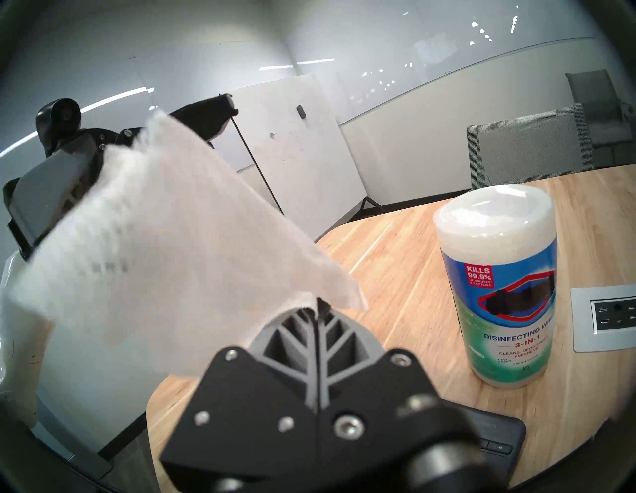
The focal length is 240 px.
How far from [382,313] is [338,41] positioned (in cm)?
280.6

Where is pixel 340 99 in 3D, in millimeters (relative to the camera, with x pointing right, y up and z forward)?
(291, 1555, 2554)

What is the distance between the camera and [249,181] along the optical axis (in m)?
2.134

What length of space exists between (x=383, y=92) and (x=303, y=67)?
3.322 ft

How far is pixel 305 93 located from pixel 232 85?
27.75 inches

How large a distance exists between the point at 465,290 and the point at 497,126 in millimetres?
893

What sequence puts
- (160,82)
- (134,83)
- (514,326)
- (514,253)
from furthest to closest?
(160,82) > (134,83) > (514,326) > (514,253)

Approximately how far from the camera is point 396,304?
464mm

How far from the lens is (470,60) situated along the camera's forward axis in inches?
67.07

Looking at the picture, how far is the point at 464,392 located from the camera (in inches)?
10.28

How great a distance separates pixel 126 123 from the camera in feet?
4.887

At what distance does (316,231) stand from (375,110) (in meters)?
1.411

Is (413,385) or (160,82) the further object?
(160,82)

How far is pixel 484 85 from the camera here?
5.729 feet

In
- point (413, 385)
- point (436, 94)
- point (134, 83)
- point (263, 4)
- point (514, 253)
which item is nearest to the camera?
point (413, 385)

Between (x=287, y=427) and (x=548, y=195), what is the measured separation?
0.255 m

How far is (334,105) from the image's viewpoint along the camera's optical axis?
8.639 ft

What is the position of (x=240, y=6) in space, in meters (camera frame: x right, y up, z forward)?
(-0.806, 2.547, 2.162)

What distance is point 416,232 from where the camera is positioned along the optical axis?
0.692m

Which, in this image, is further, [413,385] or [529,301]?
[529,301]

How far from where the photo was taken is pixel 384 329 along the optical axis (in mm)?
420

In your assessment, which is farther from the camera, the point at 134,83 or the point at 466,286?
the point at 134,83

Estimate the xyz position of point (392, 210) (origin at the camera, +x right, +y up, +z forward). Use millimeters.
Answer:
(929, 362, 2857)
